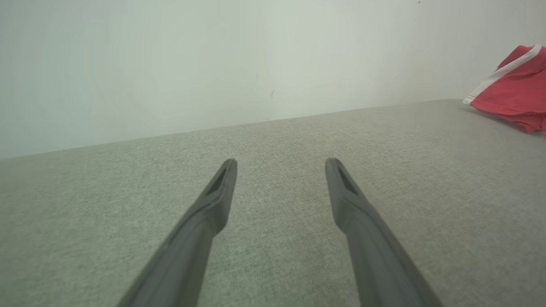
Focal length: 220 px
nearer of pixel [218, 100] and pixel [109, 2]: Pixel [109, 2]
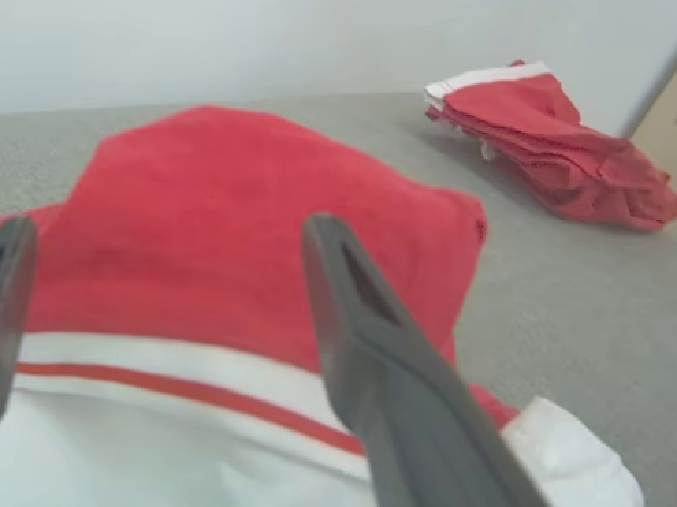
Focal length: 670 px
nearer of pixel [443, 167] and pixel [497, 36]: Pixel [443, 167]
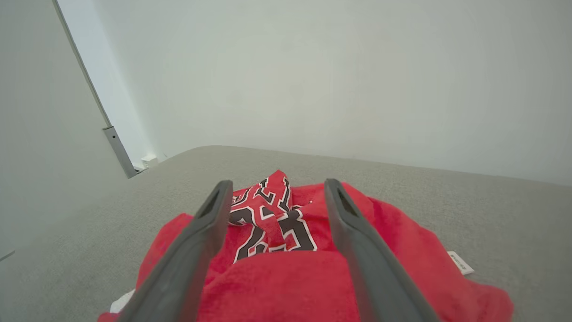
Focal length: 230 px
nearer of pixel [378, 29] and pixel [328, 244]: Pixel [328, 244]
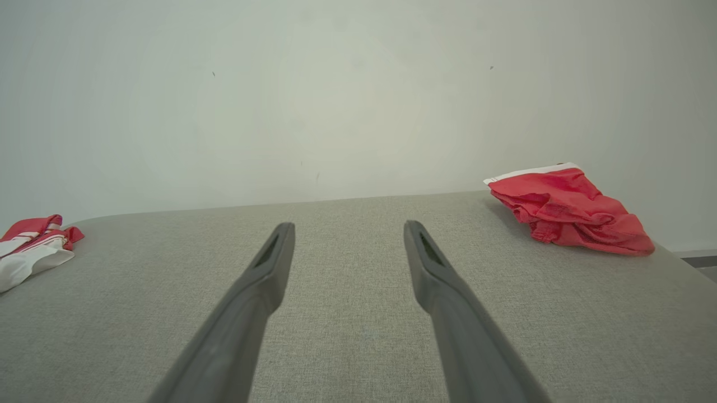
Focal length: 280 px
nearer of pixel [243, 295] and pixel [113, 234]: Pixel [243, 295]
